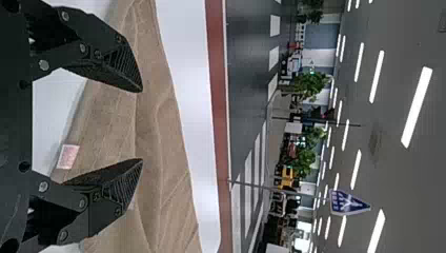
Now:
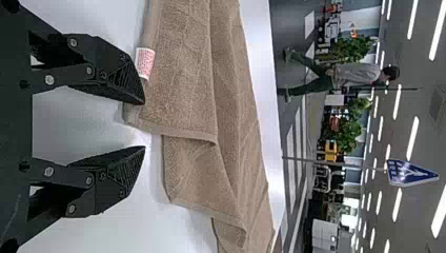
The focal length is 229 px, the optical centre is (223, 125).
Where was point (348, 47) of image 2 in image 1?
[307, 82]
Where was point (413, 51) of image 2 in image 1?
[358, 92]
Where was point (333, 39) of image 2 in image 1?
[295, 73]
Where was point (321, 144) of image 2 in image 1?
[279, 170]
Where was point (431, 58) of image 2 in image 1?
[371, 101]
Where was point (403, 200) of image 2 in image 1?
[346, 227]
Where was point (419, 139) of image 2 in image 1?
[361, 171]
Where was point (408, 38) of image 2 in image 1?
[355, 81]
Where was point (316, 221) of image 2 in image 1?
[269, 246]
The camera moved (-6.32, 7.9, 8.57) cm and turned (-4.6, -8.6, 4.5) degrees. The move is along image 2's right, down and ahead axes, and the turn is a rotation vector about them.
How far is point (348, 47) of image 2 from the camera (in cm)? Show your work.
Match in image 1: (307, 82)
Lens distortion: small
With the camera's turn undone = (307, 82) rotated by (4.6, 8.6, -4.5) degrees = (346, 50)
Shift in y = 50 − 47 = 3 px, too small to triangulate
Estimated depth ≈ 793.2 cm
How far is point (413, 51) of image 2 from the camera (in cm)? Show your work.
Match in image 1: (358, 92)
Lens distortion: small
With the camera's turn undone = (358, 92) rotated by (4.6, 8.6, -4.5) degrees = (408, 55)
Shift in x = 408 − 413 = -5 px, too small to triangulate
Estimated depth ≈ 615.8 cm
